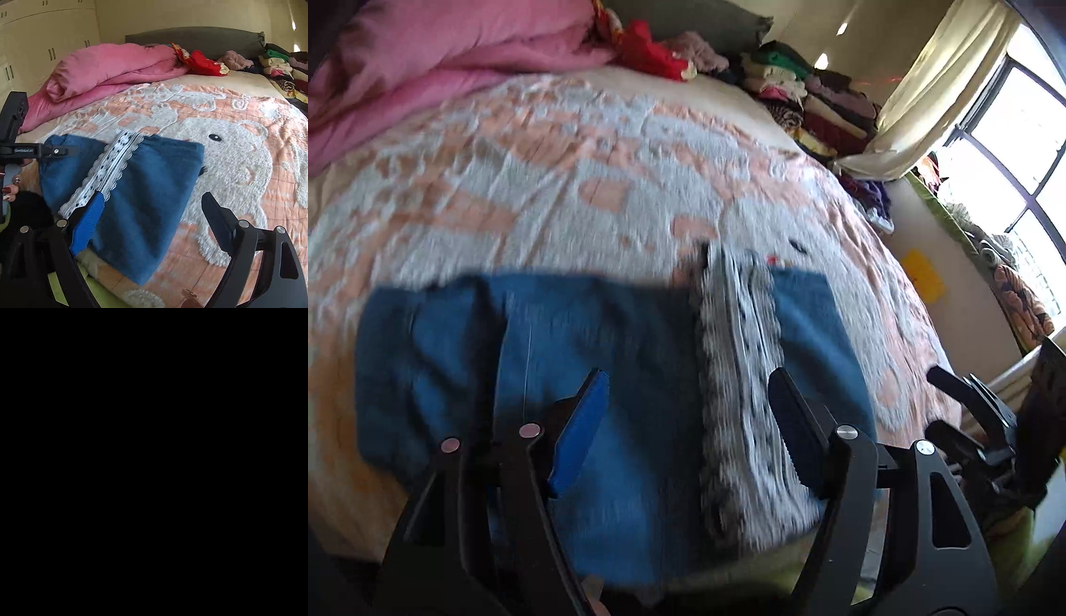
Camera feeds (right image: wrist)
In this image, the depth of the blue denim pants near (602, 342) is roughly 6in.
Along the camera's viewing axis, pixel (596, 311) is 6in out.
When pixel (734, 433) and pixel (824, 136) are compared by distance to the camera, the closer is pixel (734, 433).
distance from pixel (619, 139) to pixel (596, 311) is roughly 11in
The camera's distance to pixel (680, 309) comes out to 7in.
Pixel (866, 467) sits 2in from the camera.
Looking through the camera, pixel (634, 401) is about 6in away.
